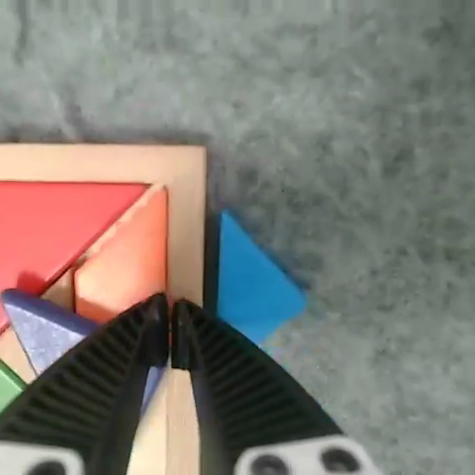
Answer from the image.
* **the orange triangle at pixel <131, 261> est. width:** 22 mm
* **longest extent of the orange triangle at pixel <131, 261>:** 34 mm
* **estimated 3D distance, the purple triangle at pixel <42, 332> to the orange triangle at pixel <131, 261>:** 30 mm
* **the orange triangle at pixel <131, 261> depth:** 120 mm
